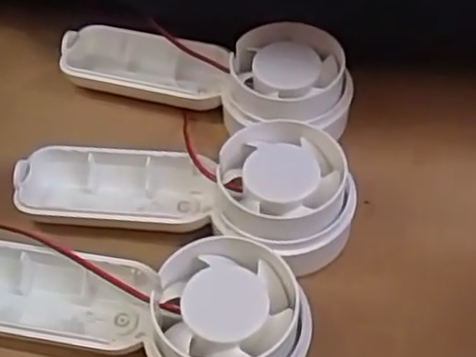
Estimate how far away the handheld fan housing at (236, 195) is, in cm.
23.3
